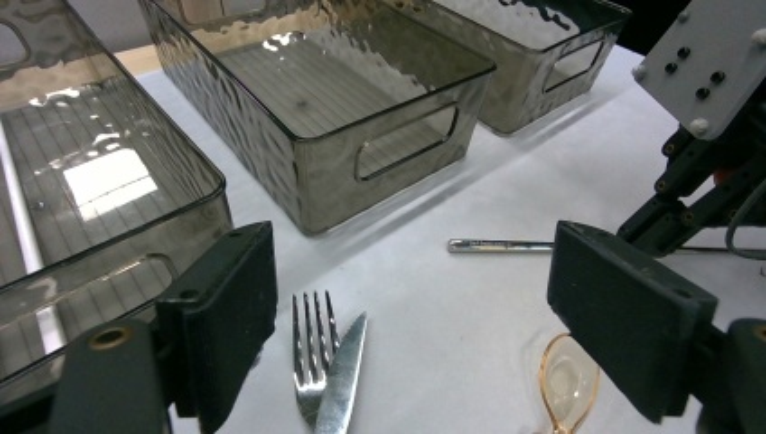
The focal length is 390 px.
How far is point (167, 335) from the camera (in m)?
0.064
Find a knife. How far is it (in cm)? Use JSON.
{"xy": [345, 380], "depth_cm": 18.5}
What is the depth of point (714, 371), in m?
0.061
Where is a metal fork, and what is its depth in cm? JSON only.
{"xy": [311, 348], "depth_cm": 19.5}
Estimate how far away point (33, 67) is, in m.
0.301
